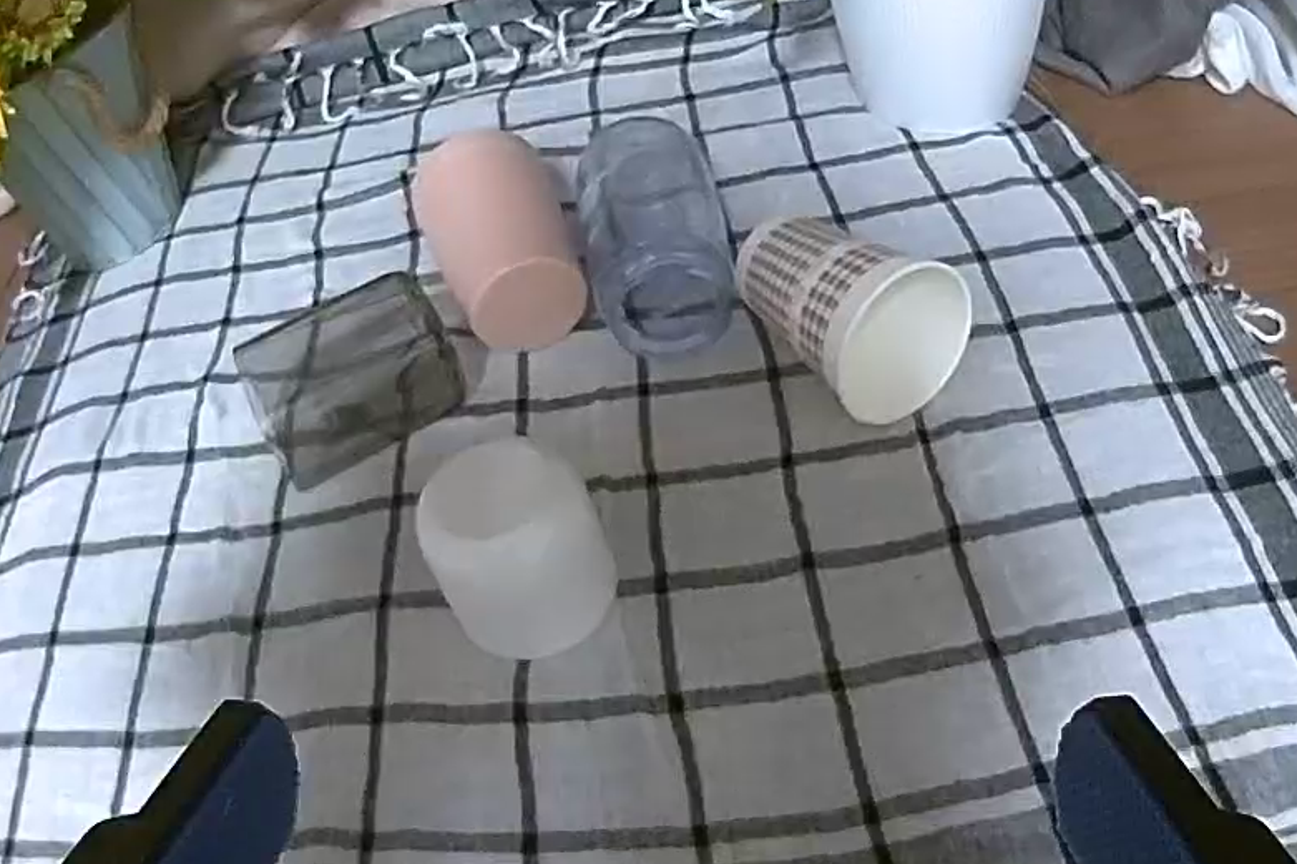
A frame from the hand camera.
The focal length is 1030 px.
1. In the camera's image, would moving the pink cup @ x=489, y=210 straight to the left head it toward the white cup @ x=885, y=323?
no
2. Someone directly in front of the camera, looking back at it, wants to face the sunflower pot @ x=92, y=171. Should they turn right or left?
right
